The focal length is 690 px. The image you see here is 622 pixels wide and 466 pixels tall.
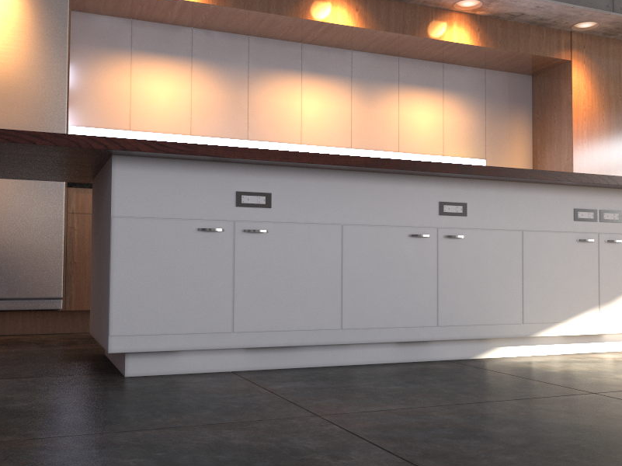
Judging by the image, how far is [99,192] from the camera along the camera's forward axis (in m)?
3.25

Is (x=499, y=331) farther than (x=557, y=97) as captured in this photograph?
No

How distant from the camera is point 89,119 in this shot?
17.5 ft

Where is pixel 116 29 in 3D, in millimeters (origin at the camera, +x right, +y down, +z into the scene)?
(-1541, -1603, 5447)

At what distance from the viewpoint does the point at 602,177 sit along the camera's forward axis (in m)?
3.65

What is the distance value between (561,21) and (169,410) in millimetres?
5501

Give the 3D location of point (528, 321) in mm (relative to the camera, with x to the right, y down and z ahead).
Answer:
(1128, 457, 3564)

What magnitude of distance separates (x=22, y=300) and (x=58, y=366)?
1640mm

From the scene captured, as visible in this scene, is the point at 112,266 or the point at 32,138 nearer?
the point at 32,138

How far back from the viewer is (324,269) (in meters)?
3.14

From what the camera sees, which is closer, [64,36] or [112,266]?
[112,266]

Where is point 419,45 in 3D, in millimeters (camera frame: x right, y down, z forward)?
(960, -1659, 6104)

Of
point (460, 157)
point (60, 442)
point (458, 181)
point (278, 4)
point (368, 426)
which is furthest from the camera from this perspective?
point (460, 157)

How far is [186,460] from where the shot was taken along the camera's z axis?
1605mm

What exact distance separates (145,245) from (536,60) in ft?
16.2

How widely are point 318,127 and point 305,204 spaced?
3.07 m

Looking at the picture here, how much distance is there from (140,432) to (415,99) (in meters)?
5.14

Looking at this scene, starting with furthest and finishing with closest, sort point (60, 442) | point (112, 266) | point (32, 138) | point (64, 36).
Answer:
point (64, 36)
point (112, 266)
point (32, 138)
point (60, 442)

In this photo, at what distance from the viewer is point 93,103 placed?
535 cm

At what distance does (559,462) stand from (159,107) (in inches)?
181

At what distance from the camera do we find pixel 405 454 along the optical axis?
1.66m

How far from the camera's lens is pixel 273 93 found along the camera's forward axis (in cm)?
593

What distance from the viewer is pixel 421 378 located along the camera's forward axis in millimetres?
2842
